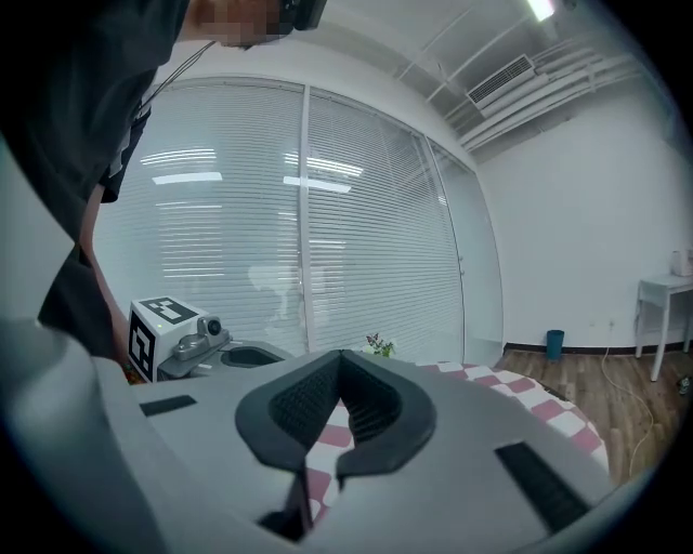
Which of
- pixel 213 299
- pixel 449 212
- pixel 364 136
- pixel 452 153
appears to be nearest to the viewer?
pixel 213 299

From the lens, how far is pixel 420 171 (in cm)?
104.7

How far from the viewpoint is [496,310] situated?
138.3 centimetres

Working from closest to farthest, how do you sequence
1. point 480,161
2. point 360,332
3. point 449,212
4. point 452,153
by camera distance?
point 360,332 → point 449,212 → point 452,153 → point 480,161

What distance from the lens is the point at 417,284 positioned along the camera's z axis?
85.8cm

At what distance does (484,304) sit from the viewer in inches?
48.64

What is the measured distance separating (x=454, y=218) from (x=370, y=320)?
1095mm

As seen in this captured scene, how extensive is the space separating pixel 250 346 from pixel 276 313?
409 millimetres

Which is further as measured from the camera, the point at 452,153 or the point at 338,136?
the point at 452,153

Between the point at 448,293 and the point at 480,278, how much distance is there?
23.13 inches

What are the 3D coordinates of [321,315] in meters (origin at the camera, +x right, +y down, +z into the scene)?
(-0.094, 0.167, 0.613)

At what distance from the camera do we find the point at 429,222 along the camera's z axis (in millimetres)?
983

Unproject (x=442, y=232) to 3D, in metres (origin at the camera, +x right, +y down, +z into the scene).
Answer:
(0.680, -0.281, 1.036)

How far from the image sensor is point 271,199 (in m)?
0.590

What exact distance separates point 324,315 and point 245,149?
800 millimetres

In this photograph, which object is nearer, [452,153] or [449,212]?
[449,212]

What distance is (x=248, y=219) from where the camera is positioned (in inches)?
21.62

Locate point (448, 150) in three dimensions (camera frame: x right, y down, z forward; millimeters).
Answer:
(1118, -1314, 1355)

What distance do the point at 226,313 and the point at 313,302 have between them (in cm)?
31.6

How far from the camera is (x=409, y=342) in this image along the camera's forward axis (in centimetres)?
79.0

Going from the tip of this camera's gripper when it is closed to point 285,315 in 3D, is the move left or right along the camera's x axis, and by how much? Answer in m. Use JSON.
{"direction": "left", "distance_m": 0.215}

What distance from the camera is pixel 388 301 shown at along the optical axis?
2.489 ft

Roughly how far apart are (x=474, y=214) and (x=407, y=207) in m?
1.071

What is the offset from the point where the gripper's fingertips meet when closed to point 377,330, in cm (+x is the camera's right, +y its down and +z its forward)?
(15.2, 21.5, 60.8)

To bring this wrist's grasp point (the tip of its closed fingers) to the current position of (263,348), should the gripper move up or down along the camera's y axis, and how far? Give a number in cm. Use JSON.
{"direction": "down", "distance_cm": 4.3}

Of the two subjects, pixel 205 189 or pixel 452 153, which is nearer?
pixel 205 189

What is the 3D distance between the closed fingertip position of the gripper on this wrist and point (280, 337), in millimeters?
540
